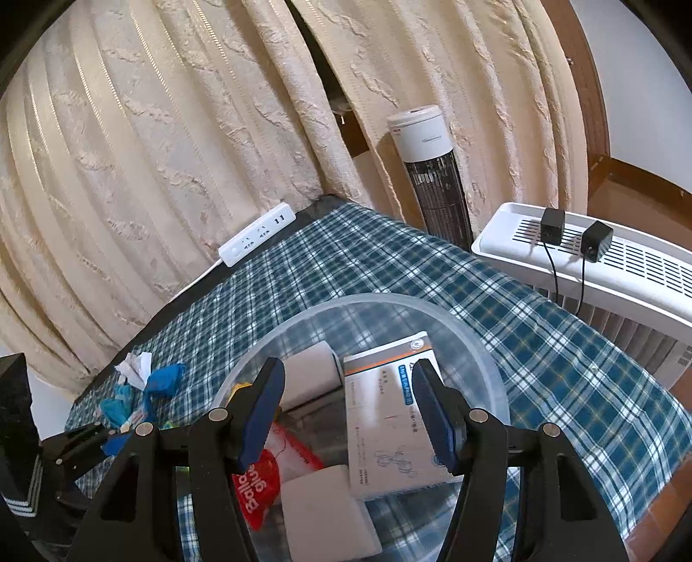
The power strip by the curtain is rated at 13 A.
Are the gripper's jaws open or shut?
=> The gripper's jaws are open.
Let me check the distance from the spot at pixel (325, 515) to the white box at pixel (389, 415). Answer in inches. No need to be exact. Say it as you would aloud.
=> Three inches.
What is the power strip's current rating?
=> 13 A
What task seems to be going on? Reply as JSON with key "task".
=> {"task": "picking up or placing items in a clear bowl"}
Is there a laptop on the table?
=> No, there is no laptop on the table.
